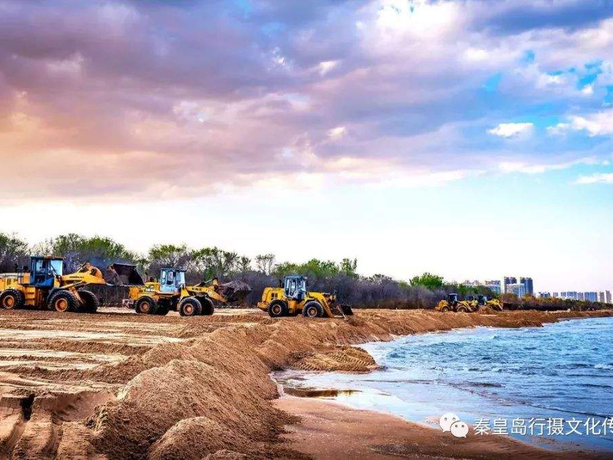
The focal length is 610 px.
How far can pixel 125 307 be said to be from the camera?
4656 cm

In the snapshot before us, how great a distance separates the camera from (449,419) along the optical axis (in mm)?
9676

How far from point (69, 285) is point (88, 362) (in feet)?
70.2

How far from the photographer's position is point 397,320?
136 feet

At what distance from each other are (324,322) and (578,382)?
16071 mm

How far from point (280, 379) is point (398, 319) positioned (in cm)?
2847

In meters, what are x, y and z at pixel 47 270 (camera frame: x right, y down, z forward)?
(-13.47, 2.13, 31.69)

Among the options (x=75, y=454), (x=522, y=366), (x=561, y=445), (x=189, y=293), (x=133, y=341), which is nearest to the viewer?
(x=75, y=454)

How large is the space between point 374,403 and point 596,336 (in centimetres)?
3732

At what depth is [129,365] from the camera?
409 inches

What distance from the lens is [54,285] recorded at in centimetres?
3152

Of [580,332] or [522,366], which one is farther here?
[580,332]

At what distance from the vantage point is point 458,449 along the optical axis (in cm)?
786

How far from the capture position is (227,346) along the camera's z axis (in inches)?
555

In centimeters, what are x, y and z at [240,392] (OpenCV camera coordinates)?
(-107, 262, 986)

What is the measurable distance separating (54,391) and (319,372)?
9.28 m

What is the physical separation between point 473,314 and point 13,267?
4286 cm

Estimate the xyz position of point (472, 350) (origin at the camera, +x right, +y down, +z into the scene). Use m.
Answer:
(7.14, 5.20, 26.64)

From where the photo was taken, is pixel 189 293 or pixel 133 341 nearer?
pixel 133 341

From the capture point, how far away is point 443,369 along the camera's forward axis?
18549 mm

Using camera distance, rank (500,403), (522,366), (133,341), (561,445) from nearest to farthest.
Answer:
(561,445)
(500,403)
(133,341)
(522,366)

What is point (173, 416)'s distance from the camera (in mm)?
7264
